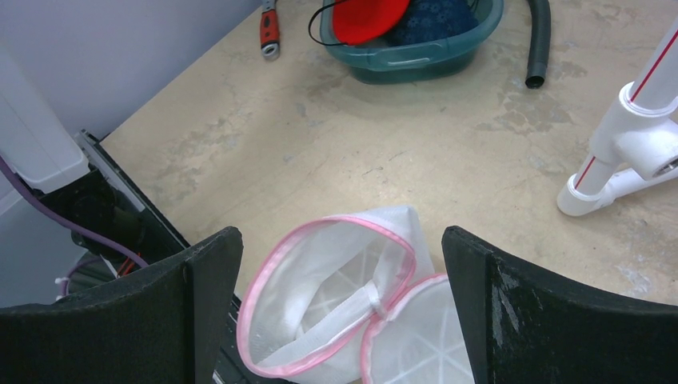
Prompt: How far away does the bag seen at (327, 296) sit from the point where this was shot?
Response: It's 39 cm away.

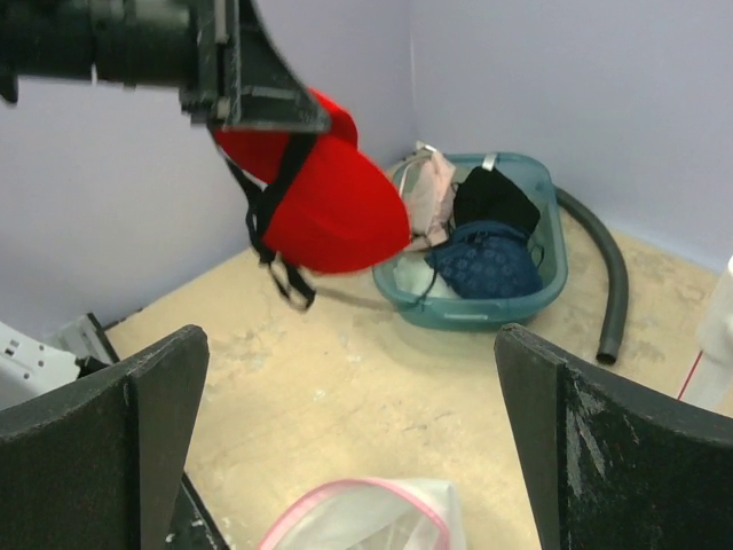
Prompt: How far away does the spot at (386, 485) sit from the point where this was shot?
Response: It's 40 cm away.

